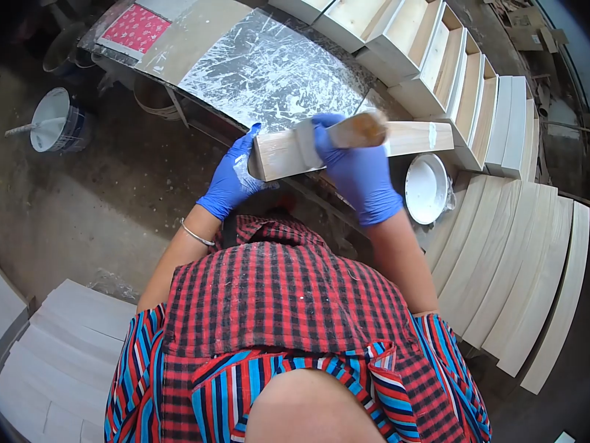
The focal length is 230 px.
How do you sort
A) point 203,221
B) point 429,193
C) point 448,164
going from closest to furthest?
point 203,221 → point 429,193 → point 448,164

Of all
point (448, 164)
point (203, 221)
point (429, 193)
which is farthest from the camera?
point (448, 164)

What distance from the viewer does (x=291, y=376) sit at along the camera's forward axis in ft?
0.479

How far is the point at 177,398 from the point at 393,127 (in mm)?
550

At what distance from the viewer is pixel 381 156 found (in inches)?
9.72

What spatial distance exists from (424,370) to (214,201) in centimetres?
35.1

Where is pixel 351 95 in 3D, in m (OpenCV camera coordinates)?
(0.153, -0.348, 0.541)

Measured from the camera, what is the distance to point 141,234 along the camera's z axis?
1.026 meters

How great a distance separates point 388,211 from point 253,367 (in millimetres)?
210

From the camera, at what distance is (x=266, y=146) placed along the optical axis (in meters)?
0.346

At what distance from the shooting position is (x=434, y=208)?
2.212 ft

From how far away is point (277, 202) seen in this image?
1.144m

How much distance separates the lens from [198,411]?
9.7 cm

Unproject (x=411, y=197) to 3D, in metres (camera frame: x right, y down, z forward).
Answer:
(0.374, -0.082, 0.659)

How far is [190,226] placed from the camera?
32.3 cm

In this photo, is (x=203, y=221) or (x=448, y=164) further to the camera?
(x=448, y=164)

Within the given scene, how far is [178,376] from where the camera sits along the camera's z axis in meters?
0.122

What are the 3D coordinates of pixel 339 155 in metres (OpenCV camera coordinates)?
(0.047, -0.069, 0.228)

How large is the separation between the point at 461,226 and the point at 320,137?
707 millimetres

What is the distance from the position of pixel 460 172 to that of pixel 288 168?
2.759 ft

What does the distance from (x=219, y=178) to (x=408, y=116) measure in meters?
0.640
